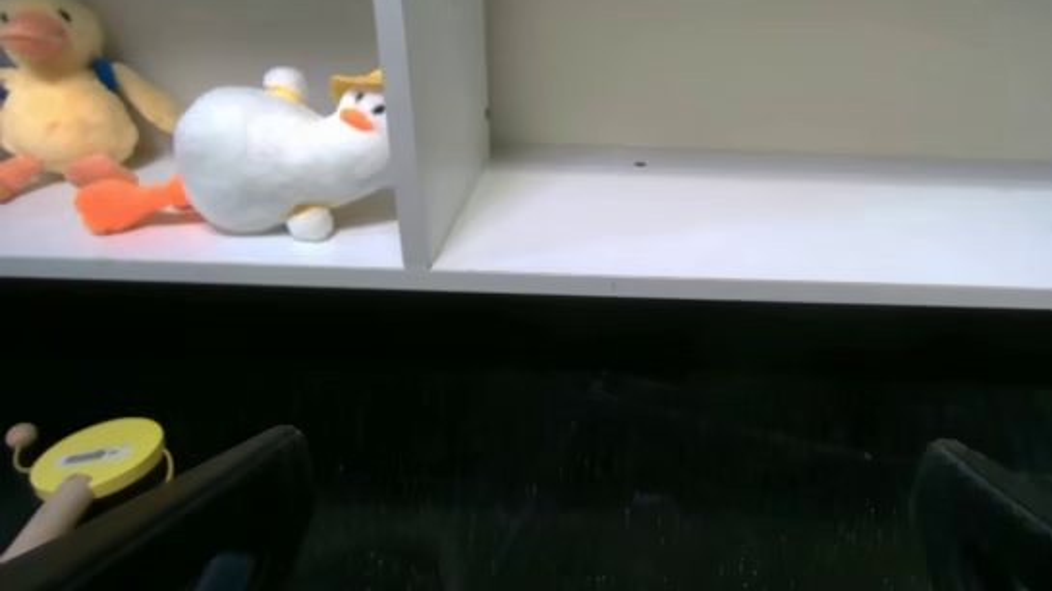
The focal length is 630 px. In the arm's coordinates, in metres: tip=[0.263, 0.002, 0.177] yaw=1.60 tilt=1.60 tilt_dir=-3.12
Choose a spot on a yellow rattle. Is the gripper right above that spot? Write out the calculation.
Yellow rattle: at (87, 462)
Where the gripper would land: below the image
Offset right in the image ≈ -0.251 m
Offset up in the image ≈ 0.141 m
Image right, in the arm's axes = (cos(yaw), sin(yaw)) = (cos(1.60), sin(1.60)) = (-0.029, 1.000)
Image up, in the arm's axes = (-sin(yaw), cos(yaw)) = (-1.000, -0.029)
Move = offset right · image right + offset up · image up = -0.251 · (-0.029, 1.000) + 0.141 · (-1.000, -0.029) = (-0.134, -0.255) m
New position = tip + move = (0.263, 0.002) + (-0.134, -0.255) = (0.129, -0.253) m
Length of the move = √((-0.134)² + (-0.255)²) = 0.288 m
Lined up (within 0.02 m)? 0.288 ≥ 0.02, so no
